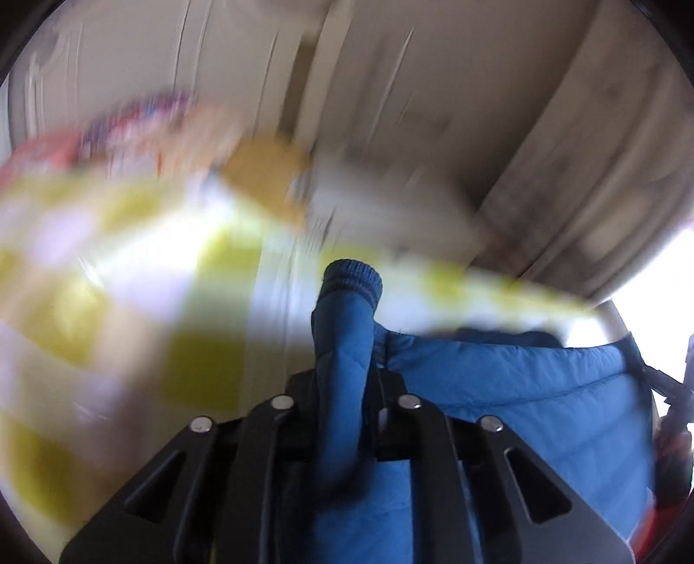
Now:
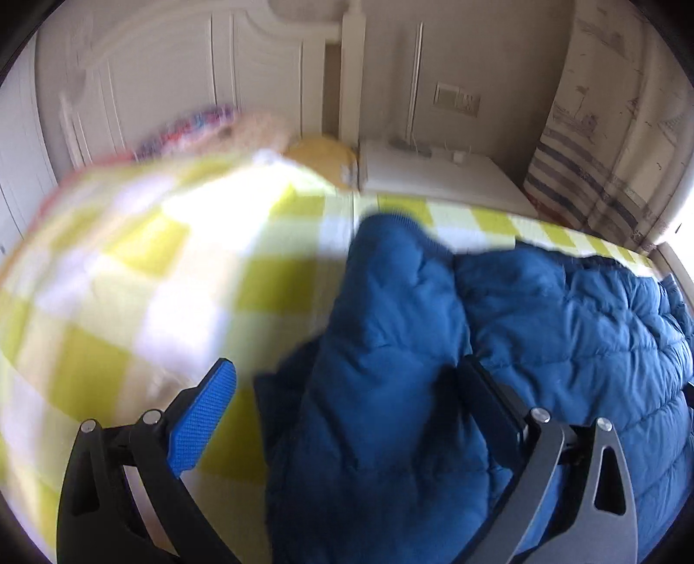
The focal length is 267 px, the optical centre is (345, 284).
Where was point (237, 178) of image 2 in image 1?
[164, 224]
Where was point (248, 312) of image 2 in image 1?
[175, 403]
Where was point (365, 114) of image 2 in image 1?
[326, 120]
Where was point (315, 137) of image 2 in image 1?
[269, 137]
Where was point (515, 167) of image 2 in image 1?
[471, 193]
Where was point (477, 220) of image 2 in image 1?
[425, 286]
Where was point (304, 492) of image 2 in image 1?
on the gripper
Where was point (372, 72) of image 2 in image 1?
[343, 77]
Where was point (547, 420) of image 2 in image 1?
on the gripper
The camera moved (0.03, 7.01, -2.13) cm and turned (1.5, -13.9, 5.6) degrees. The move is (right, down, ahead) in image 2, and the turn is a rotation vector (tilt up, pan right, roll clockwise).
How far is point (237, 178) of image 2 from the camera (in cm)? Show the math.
Same point in image 1: (164, 224)
Lens distortion: too large to triangulate
Depth by eye ≈ 22.3 cm
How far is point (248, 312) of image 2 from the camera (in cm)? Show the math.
Same point in image 1: (175, 403)
Lens distortion: too large to triangulate
Depth by eye ≈ 17.5 cm
